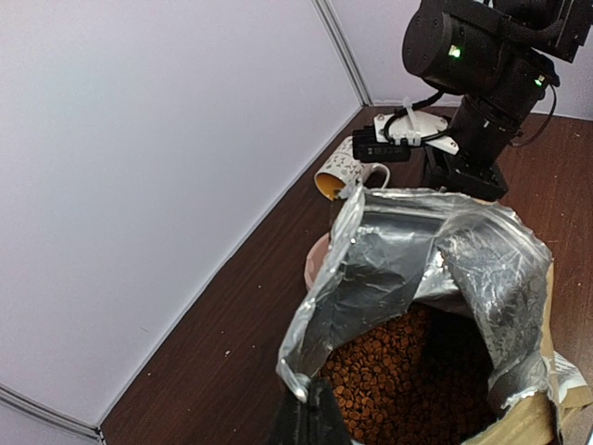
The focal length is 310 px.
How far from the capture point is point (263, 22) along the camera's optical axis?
62.8cm

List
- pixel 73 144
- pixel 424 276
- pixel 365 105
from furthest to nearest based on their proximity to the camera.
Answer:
pixel 365 105
pixel 73 144
pixel 424 276

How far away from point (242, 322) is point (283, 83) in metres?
0.557

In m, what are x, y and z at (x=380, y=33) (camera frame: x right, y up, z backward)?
(0.202, 0.531, -0.702)

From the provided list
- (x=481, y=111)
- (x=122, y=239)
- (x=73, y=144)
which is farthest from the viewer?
(x=122, y=239)

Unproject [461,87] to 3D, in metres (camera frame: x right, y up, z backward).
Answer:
(0.115, 0.106, -0.192)

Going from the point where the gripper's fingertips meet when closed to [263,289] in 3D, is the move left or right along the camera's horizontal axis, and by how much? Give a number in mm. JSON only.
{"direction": "left", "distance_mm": 77}

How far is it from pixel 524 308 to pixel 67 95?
2.186ft

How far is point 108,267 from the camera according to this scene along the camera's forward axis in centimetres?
52.6

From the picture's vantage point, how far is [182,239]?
0.624 metres

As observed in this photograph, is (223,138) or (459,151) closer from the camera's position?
(459,151)

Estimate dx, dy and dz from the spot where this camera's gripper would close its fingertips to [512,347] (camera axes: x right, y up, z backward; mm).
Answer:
(113, -10, -44)

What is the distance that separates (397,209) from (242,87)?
60.1 centimetres

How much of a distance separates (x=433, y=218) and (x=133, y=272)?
584 millimetres

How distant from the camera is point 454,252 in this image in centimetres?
18.2

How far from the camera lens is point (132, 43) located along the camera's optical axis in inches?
18.01

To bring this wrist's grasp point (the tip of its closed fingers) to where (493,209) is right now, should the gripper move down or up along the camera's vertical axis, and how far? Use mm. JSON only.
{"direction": "up", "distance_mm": 66}

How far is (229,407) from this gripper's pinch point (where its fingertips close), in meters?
0.422

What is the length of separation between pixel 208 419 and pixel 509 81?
0.577 m

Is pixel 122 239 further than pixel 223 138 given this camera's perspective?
No

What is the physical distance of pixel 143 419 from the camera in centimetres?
48.1

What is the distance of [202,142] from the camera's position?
609mm

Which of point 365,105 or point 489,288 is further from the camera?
point 365,105

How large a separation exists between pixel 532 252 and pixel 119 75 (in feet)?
2.118

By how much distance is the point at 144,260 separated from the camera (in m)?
0.575

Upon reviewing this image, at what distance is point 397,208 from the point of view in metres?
0.160

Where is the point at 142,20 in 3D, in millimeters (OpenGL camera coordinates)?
(-315, 411, -453)
